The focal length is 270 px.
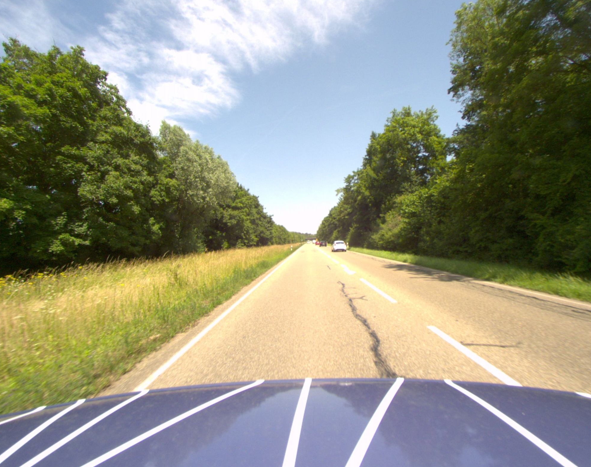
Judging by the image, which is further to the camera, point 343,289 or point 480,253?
point 480,253

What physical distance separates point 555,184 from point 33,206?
2610cm

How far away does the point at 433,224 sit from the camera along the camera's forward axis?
71.6 ft

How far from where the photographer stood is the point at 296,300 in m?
7.61

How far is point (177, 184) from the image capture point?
29.0m

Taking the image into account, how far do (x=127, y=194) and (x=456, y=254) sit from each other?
69.5ft

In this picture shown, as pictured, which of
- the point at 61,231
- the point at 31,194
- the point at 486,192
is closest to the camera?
the point at 486,192

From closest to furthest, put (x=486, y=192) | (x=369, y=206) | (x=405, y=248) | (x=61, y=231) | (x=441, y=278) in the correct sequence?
1. (x=441, y=278)
2. (x=486, y=192)
3. (x=61, y=231)
4. (x=405, y=248)
5. (x=369, y=206)

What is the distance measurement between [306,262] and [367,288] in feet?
37.5

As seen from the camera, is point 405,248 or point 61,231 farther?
point 405,248

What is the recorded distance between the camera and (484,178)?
49.5ft

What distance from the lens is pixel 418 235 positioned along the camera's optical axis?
2362 cm

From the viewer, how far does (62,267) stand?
22903 millimetres

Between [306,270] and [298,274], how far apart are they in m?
2.02

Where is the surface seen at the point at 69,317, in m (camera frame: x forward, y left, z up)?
(5.33, 4.26, -1.59)

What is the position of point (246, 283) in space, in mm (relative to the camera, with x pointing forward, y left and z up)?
(10408, 1833, -1895)

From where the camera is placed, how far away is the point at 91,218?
18.7 m

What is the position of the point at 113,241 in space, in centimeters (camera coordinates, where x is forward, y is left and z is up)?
(1871, 1202, -59)

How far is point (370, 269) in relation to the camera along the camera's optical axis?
1450cm

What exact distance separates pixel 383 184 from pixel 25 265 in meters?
35.8

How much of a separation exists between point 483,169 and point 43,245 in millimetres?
23602

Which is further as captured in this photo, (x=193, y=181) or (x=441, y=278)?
(x=193, y=181)

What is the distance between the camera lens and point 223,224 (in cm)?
5093
